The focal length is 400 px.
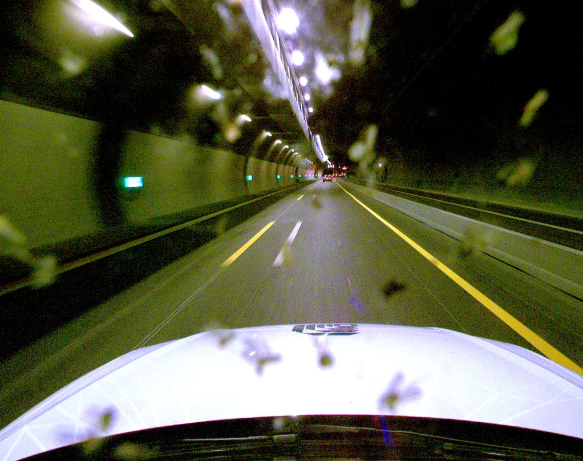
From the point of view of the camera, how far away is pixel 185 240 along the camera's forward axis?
1003cm

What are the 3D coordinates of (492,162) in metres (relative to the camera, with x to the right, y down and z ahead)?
(12.51, -4.09, 23.51)

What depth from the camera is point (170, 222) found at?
1330cm

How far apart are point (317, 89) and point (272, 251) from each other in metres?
22.8

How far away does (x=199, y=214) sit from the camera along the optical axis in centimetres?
1599

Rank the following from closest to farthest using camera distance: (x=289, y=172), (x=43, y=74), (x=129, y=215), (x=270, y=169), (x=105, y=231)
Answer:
(x=43, y=74) → (x=105, y=231) → (x=129, y=215) → (x=270, y=169) → (x=289, y=172)

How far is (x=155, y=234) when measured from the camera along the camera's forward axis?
11.2 metres

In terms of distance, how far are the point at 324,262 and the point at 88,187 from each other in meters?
7.54

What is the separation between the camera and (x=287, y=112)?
72.7ft

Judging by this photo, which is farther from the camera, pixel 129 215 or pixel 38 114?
pixel 129 215

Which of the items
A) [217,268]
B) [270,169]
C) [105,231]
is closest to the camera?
[217,268]

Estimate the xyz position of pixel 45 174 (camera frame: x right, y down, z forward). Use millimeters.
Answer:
(-5621, -1315, 9515)

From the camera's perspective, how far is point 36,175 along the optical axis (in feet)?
30.3

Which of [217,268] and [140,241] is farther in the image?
[140,241]

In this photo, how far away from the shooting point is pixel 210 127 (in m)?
19.6

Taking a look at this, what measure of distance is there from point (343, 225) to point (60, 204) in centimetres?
741

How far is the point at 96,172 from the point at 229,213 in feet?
20.2

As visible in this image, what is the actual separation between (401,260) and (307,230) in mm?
4298

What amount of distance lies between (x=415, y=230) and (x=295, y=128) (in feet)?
69.3

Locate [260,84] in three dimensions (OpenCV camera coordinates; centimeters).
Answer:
(-119, -562, 1509)

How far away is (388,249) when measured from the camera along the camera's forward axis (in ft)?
26.4

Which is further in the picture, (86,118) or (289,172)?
(289,172)

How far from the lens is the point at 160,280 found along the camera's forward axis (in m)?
6.26
